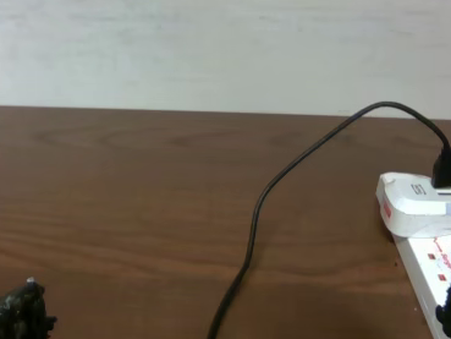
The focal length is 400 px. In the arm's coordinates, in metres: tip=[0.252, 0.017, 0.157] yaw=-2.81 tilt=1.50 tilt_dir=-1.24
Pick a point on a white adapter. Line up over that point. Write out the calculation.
White adapter: at (428, 214)
Spot straight below the gripper: below the picture
Error right in the picture: about 0.151 m
Error up in the picture: about 0.195 m
Picture right, in the arm's axes = (cos(yaw), sin(yaw)) = (cos(-2.81), sin(-2.81)) = (-0.946, -0.326)
Picture up, in the arm's axes = (-sin(yaw), cos(yaw)) = (0.326, -0.946)
Move = error right * picture right + error up * picture up = 0.151 * (-0.946, -0.326) + 0.195 * (0.326, -0.946) = (-0.079, -0.234) m
Target = tip + move = (0.252, 0.017) + (-0.079, -0.234) = (0.173, -0.217) m
Distance to move = sqrt((-0.079)^2 + (-0.234)^2) = 0.247 m
Lined up to begin with (within 0.02 m)? 0.247 >= 0.02, so no
